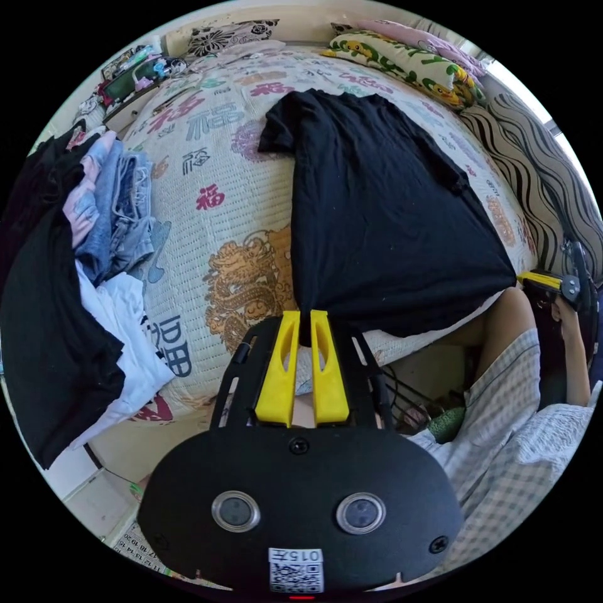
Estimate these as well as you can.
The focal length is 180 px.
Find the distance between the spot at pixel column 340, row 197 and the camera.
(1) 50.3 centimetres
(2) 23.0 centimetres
2
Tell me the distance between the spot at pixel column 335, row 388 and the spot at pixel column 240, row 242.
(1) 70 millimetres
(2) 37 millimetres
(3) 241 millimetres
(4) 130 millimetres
3
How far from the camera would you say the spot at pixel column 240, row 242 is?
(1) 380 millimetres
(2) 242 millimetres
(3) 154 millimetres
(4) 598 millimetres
2
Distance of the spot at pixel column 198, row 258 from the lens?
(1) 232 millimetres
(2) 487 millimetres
1
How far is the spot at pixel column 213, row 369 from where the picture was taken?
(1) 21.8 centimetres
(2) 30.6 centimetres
1
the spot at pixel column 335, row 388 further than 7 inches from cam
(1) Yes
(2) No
2
